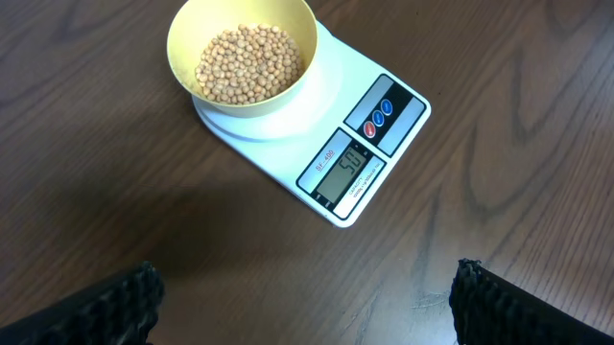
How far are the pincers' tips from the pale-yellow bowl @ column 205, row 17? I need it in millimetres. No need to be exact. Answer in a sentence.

The pale-yellow bowl sits 259mm from the gripper's fingertips.

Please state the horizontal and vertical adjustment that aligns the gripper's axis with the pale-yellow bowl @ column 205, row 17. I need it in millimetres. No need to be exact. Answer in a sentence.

To center the pale-yellow bowl @ column 205, row 17 on the tool axis, the gripper moves 90mm to the left and 75mm up.

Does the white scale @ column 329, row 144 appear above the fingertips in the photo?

Yes.

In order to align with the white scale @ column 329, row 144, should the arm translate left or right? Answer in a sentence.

To line up with the white scale, the gripper must shift right.

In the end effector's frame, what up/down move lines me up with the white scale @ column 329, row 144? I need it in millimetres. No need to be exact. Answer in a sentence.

The gripper's vertical error to the white scale @ column 329, row 144, expressed in its own frame, is 29mm down.

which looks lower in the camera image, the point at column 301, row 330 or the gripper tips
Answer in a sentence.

The point at column 301, row 330 is lower in the camera image.

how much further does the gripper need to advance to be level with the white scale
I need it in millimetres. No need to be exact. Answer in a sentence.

The remaining forward travel before the fingers are even with the white scale is 194mm.

